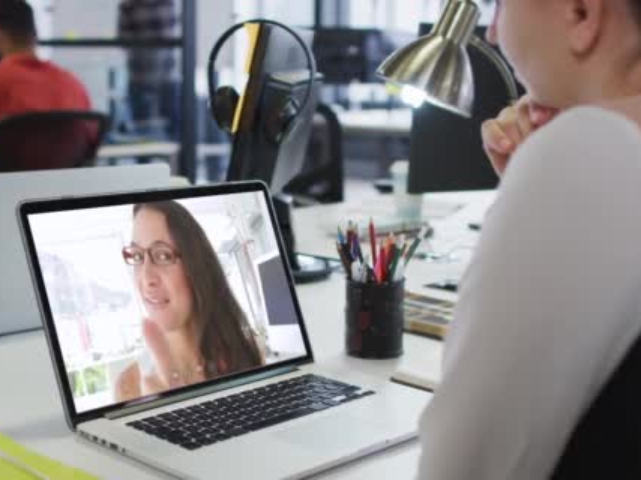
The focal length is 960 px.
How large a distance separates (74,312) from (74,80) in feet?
9.94

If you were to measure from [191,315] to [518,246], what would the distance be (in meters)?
0.63

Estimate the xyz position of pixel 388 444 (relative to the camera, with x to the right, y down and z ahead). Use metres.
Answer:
(0.07, 0.22, 1.04)

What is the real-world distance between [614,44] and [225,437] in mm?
568

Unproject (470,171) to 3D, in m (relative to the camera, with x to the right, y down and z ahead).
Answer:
(0.32, -0.14, 2.03)

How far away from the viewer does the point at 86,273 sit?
113cm

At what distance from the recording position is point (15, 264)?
53.9 inches

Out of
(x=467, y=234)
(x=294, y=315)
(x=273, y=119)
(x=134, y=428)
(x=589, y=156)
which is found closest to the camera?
(x=589, y=156)

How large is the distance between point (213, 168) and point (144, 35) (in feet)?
4.87

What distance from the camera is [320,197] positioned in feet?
10.7

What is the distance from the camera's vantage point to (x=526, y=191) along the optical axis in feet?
2.04

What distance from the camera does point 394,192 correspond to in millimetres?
2540

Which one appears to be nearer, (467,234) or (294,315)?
(294,315)

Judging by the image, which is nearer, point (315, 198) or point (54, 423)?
point (54, 423)

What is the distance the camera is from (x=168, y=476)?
3.14ft

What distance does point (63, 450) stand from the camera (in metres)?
1.02

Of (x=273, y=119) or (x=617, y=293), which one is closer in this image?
(x=617, y=293)

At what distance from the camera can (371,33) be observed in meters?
4.57

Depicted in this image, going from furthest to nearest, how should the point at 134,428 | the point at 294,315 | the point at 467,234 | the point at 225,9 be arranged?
1. the point at 225,9
2. the point at 467,234
3. the point at 294,315
4. the point at 134,428

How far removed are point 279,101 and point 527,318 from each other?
3.77ft

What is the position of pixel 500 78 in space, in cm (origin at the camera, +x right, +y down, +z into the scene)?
(37, -33, 197)

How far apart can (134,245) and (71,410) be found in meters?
0.22

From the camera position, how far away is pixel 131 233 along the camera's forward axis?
1.18 metres
